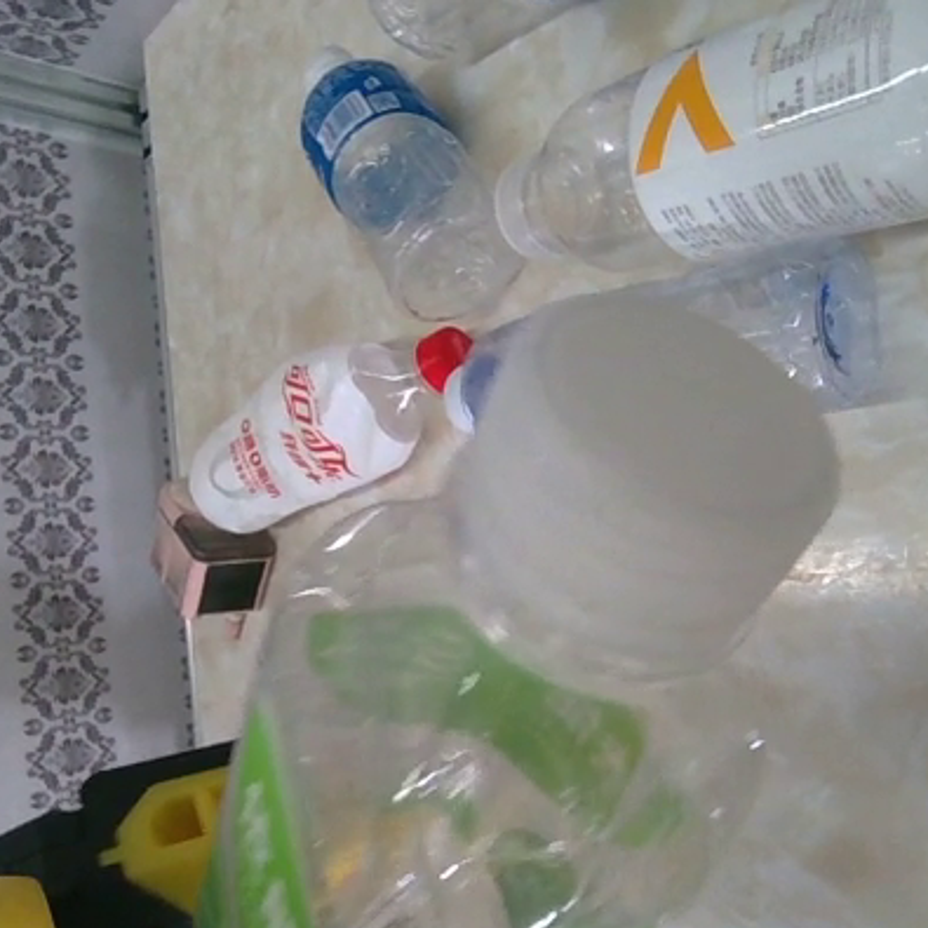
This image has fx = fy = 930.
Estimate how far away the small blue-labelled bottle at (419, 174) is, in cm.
42.8
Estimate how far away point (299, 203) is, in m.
0.560
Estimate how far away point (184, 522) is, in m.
0.598
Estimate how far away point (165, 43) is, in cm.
68.7
